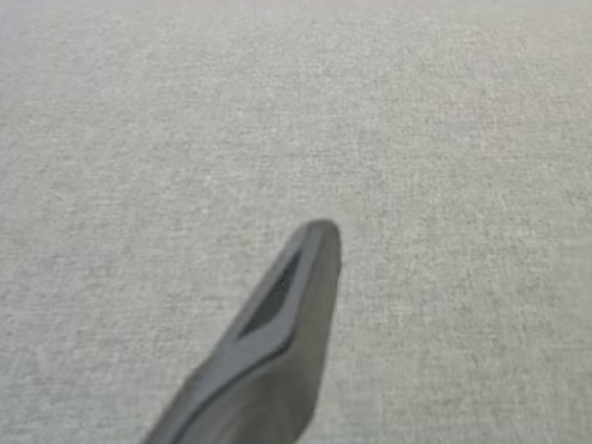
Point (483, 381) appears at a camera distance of 6.5 inches.
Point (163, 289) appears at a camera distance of 8.0 inches.
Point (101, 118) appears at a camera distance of 11.0 inches.
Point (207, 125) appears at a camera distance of 10.6 inches.
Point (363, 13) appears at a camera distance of 14.3 inches.
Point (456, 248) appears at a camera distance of 7.8 inches.
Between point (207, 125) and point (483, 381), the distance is 5.9 inches.
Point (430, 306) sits 7.3 inches from the camera.
